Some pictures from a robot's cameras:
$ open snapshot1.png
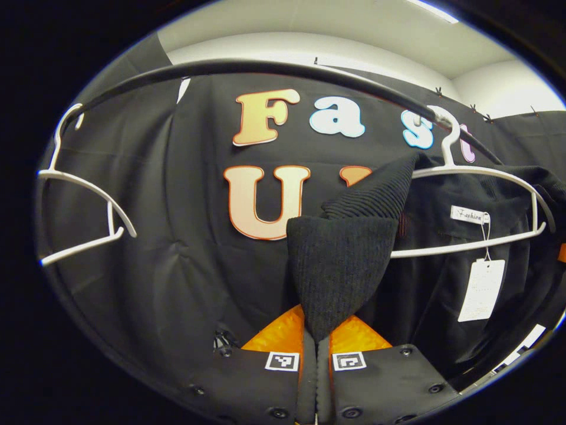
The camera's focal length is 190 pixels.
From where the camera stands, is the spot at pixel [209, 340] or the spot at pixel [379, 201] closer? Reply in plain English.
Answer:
Depth-wise, of the spot at pixel [209, 340] and the spot at pixel [379, 201], the nearer is the spot at pixel [379, 201].
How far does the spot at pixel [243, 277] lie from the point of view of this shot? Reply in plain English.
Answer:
The distance between the lens and the spot at pixel [243, 277] is 776 mm.
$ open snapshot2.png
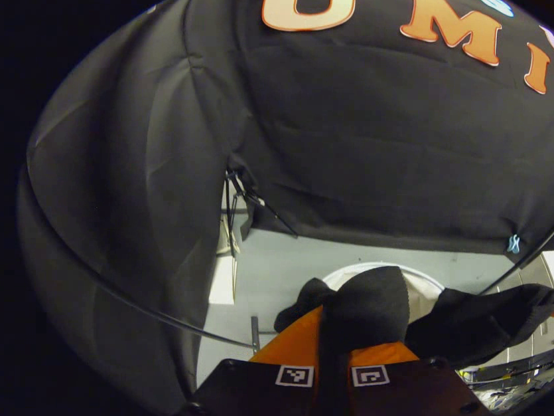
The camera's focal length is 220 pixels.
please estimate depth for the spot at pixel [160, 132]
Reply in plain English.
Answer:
The depth at the spot at pixel [160, 132] is 567 mm.
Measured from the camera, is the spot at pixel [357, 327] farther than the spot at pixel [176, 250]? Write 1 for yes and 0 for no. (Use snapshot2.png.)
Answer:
0
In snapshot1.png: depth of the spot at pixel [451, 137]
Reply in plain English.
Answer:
Looking through the camera, the spot at pixel [451, 137] is about 141 mm away.
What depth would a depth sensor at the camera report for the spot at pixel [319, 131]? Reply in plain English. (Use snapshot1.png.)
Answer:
From where the picture was taken, the spot at pixel [319, 131] is about 717 mm away.
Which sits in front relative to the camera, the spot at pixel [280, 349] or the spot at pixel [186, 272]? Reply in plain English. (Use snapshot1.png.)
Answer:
Comparing the spot at pixel [280, 349] with the spot at pixel [186, 272], the nearer to the camera is the spot at pixel [280, 349].
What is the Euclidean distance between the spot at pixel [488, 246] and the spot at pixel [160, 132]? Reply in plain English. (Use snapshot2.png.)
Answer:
A string stretched from the spot at pixel [488, 246] to the spot at pixel [160, 132] would measure 1691 mm.
